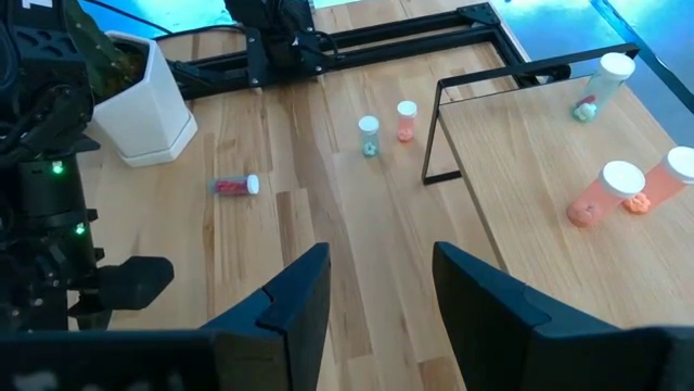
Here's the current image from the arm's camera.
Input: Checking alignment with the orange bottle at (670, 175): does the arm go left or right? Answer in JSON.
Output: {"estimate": "right"}
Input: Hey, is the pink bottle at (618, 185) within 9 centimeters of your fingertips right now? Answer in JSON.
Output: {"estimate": false}
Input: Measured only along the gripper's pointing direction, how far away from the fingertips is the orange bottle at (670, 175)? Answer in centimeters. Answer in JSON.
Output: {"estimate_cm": 14.3}
